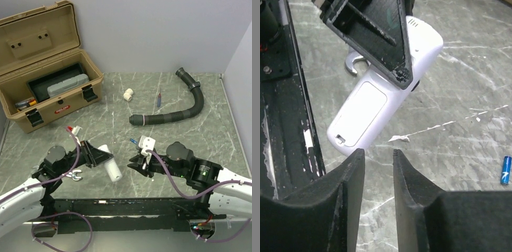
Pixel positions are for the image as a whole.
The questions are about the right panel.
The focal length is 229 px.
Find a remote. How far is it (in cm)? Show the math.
Pixel: (377, 107)
Opposite edges: (364, 73), (402, 101)
Apparent size = sqrt((402 - 364)^2 + (101 - 73)^2) = 47 px
Physical size ≈ 4.2 cm
Distance from the camera = focal length * physical size / apparent size = 229 * 4.2 / 47 = 20.5 cm
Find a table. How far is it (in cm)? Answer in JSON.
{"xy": [480, 162], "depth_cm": 34.6}
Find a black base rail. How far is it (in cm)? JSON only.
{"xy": [286, 105], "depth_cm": 36.8}
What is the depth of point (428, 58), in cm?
19.4
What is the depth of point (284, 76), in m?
0.381
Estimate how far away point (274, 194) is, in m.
0.314
